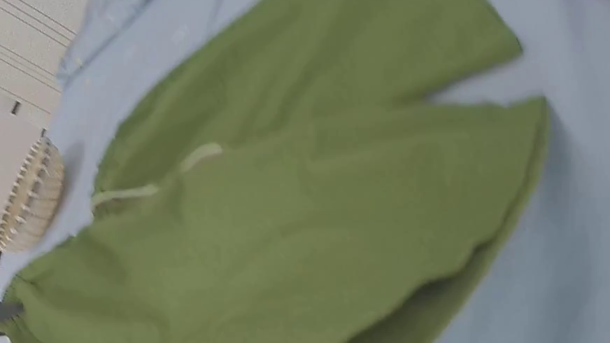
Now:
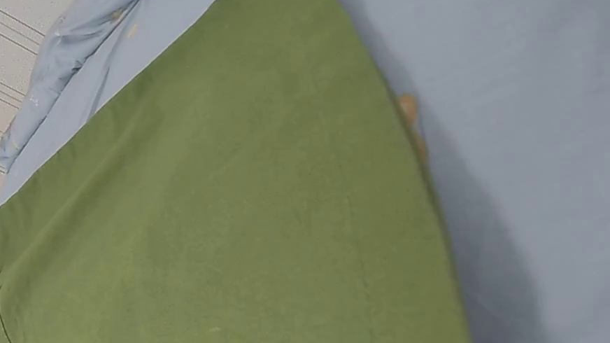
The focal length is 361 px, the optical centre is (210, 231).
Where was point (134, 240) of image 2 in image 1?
[321, 16]
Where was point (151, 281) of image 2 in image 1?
[340, 23]
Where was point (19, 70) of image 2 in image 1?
[69, 5]
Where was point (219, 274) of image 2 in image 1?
[380, 8]
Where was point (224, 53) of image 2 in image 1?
out of view
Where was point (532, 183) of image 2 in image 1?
out of view
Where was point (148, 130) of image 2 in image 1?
out of view
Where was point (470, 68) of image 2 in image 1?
out of view
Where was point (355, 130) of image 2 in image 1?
out of view
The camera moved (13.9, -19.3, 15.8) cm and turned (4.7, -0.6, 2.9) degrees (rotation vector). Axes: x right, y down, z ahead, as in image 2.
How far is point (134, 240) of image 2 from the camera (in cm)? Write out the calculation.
Match in image 1: (321, 16)
Lens distortion: too large to triangulate
Depth ≈ 17.2 cm
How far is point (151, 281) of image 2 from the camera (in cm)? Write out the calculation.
Match in image 1: (340, 23)
Lens distortion: too large to triangulate
Depth ≈ 15.0 cm
